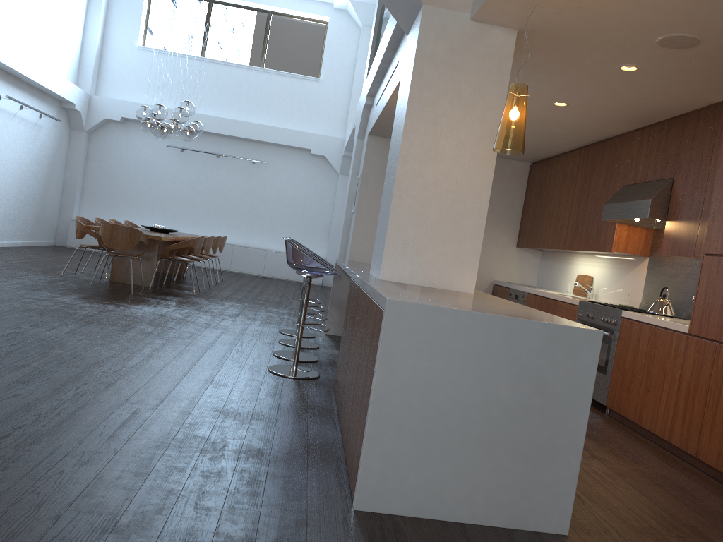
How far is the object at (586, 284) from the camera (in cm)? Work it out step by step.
Opposite edges: (585, 275), (581, 296)
Actual size ≈ 25.3 cm
Size in the image = √((585 - 581)² + (296 - 275)²) = 21 px
Focal length ≈ 630 px
Distance from the camera = focal length · actual size / size in the image = 630 · 25.3 / 21 = 759.0 cm
